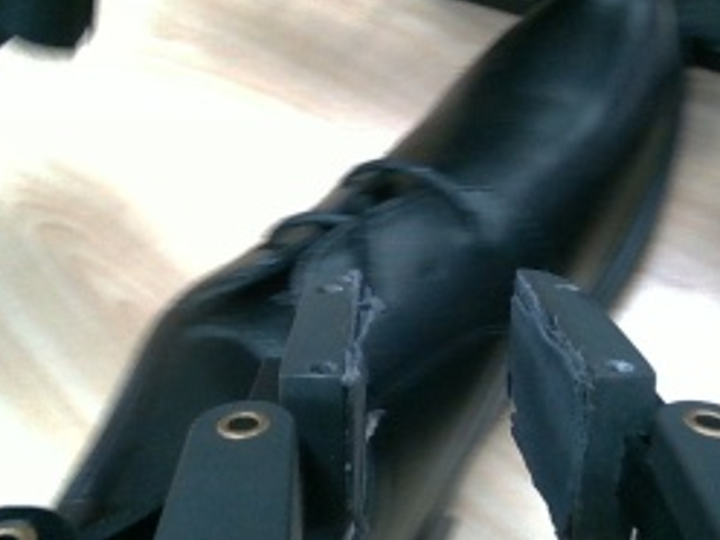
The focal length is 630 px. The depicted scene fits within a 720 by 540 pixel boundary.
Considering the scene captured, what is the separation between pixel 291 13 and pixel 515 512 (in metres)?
0.282

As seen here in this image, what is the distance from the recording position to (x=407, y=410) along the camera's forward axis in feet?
0.428

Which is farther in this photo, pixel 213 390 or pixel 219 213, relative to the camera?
pixel 219 213

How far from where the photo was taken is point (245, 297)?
13.7cm

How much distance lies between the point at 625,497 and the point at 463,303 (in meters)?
0.073

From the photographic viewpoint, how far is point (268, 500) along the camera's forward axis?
5.7cm

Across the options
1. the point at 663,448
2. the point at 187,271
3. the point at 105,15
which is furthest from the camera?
the point at 105,15

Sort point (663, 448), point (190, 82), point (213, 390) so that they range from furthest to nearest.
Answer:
point (190, 82), point (213, 390), point (663, 448)

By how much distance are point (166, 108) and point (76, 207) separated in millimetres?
73

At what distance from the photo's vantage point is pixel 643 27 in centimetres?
19.9

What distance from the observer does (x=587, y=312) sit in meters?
0.084

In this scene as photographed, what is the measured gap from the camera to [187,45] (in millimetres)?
375

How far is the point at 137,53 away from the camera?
390 millimetres

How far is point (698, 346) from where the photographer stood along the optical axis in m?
0.199

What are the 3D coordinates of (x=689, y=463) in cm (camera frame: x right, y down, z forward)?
(3.2, 1.9, 5.9)

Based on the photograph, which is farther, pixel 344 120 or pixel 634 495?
pixel 344 120

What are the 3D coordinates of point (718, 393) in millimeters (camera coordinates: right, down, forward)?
(112, 39, 190)

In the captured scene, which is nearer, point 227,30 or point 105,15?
point 227,30

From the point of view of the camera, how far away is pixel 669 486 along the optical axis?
6.1 centimetres

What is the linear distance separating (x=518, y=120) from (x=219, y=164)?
0.181 metres

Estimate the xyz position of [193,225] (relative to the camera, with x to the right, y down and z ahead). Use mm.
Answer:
(-80, -21, 309)

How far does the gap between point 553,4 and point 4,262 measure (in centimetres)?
30.5

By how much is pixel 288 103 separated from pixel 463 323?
21.1 centimetres
